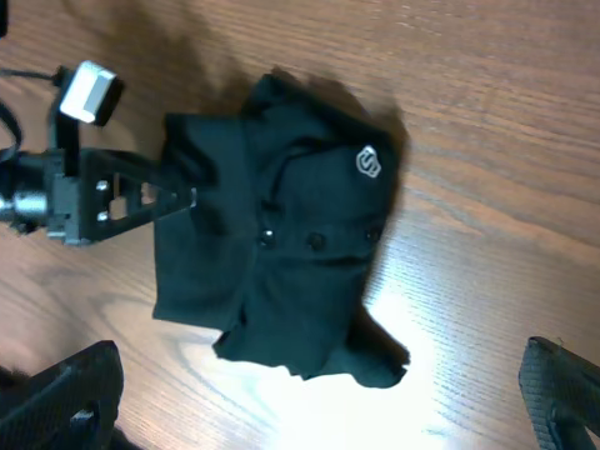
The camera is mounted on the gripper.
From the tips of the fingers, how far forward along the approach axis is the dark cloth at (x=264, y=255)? approximately 20.2 centimetres
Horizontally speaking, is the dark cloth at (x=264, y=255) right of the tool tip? no
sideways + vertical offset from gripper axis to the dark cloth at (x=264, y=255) 4.2 centimetres left; 8.1 centimetres down
